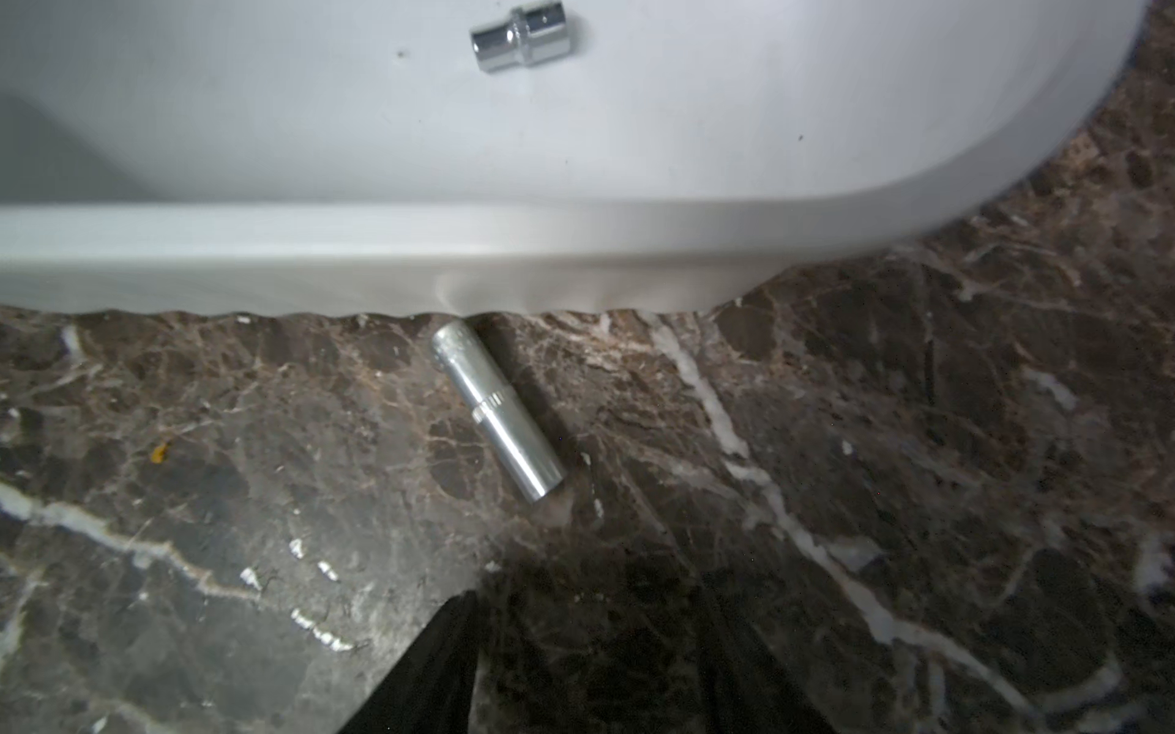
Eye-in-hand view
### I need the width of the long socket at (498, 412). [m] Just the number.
0.012

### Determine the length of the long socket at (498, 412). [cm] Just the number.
4.7

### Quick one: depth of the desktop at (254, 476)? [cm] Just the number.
10.7

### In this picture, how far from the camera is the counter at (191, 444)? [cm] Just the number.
10.7

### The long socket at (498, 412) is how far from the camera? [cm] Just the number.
10.1

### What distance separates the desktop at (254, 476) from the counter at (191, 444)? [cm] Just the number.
1.9

